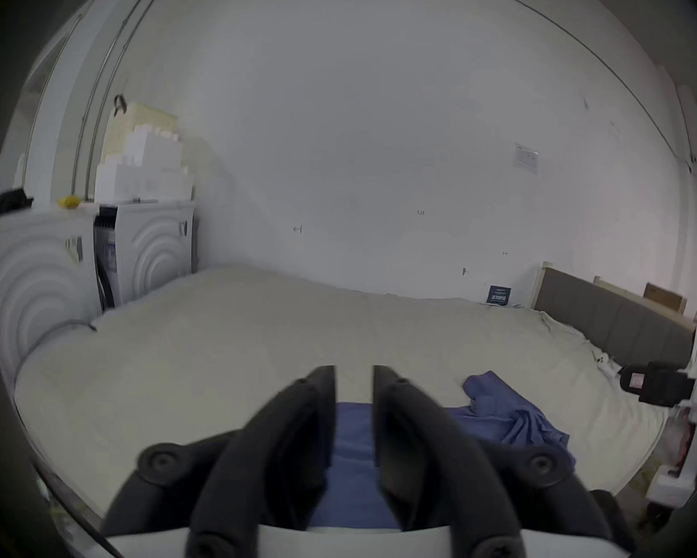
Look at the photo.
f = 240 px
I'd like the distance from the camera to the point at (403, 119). approximately 1.112 metres
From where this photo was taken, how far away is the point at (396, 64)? approximately 1.008 metres
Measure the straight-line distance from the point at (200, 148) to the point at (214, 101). approximately 0.315 metres
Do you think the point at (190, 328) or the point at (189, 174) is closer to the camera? the point at (190, 328)
